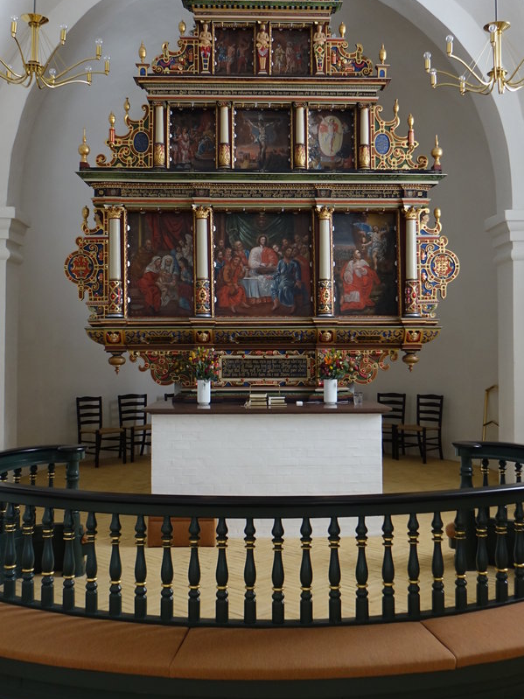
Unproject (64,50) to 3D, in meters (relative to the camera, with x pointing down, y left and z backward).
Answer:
(-4.18, 2.76, -11.49)

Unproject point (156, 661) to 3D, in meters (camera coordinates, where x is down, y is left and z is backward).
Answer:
(1.46, 0.50, -3.99)

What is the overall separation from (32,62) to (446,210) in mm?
7988

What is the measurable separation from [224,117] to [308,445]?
3.90 m

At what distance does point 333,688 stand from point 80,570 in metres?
3.06

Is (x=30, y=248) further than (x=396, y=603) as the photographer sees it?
Yes

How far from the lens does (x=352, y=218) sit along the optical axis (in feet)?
31.9

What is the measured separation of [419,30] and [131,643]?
1144cm

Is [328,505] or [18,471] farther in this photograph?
[18,471]

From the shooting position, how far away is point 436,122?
13441mm

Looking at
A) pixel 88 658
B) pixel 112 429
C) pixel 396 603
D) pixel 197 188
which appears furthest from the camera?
pixel 112 429

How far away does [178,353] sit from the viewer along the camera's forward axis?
9.57 meters

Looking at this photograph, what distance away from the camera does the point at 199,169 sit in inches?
381

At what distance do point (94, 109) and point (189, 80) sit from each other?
457cm

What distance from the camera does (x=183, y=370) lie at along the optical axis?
9547 mm

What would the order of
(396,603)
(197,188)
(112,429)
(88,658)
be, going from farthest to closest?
1. (112,429)
2. (197,188)
3. (396,603)
4. (88,658)

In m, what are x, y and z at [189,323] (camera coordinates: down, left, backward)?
(-0.30, 0.83, -9.53)

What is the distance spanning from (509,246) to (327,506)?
7.12 metres

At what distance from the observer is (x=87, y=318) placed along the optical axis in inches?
552

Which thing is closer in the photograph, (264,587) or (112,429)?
(264,587)

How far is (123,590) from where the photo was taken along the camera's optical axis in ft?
20.9

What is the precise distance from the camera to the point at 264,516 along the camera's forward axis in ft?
14.4

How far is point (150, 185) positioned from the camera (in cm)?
948
